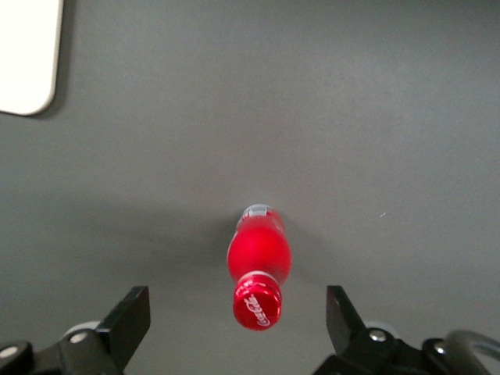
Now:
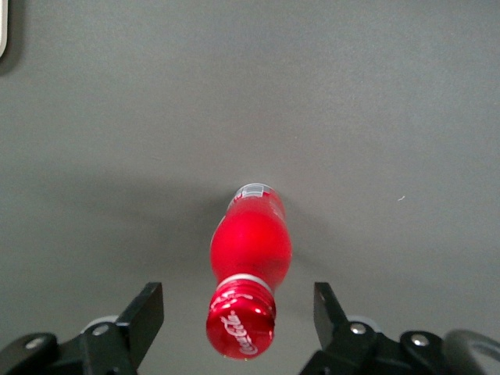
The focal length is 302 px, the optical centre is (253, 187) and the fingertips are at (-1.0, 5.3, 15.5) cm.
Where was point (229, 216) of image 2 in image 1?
[240, 231]
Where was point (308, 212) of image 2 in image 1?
[304, 228]
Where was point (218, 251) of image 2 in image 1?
[234, 257]
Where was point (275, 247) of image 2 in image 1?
[279, 254]
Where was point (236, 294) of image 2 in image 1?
[254, 283]
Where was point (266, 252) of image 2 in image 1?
[272, 257]
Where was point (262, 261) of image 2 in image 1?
[270, 263]
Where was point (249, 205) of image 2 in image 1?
[256, 222]
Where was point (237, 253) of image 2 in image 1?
[249, 259]
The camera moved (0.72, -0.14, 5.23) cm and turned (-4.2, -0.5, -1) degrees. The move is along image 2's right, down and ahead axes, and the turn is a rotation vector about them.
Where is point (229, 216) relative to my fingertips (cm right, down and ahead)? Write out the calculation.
In image 1: (240, 231)
Lens distortion: small
With the camera's turn undone = (240, 231) rotated by (4.2, 0.5, 1) degrees = (242, 208)
Shift in x = 242 - 229 = 13 px
Pixels from centre = 242 - 253 = -11 px
Depth = (focal length * move right - pixels from centre * move ahead) / shift = (302 * 0.72 - (-11) * 5.23) / 13 = (217.44 - (-57.53)) / 13 = 274.97 / 13 = 21.2 cm
Right of the camera = (x - centre x) * depth / focal length = (229 - 253) * 21.2 / 302 = -1.7 cm
Down from the camera = (y - centre y) * depth / focal length = (216 - 187) * 21.2 / 302 = 2.0 cm
Offset = (right, down, depth) - fingertips = (-1.7, 2.0, 21.2) - (-1.0, 5.3, 15.5) = (-0.7, -3.3, 5.7) cm
Would closing now pinch that exact spot? no
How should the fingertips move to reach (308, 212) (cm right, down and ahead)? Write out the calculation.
In image 1: (304, 228)
Lens distortion: small
With the camera's turn undone = (304, 228) rotated by (4.2, 0.5, 1) degrees = (306, 207)
Shift in y = 207 - 212 = -5 px, too small to triangulate
Depth ~ 29.7 cm
Right of the camera = (x - centre x) * depth / focal length = (308 - 253) * 29.7 / 302 = 5.4 cm
Down from the camera = (y - centre y) * depth / focal length = (212 - 187) * 29.7 / 302 = 2.5 cm
Offset = (right, down, depth) - fingertips = (5.4, 2.5, 29.7) - (-1.0, 5.3, 15.5) = (6.4, -2.8, 14.2) cm
Would closing now pinch that exact spot? no
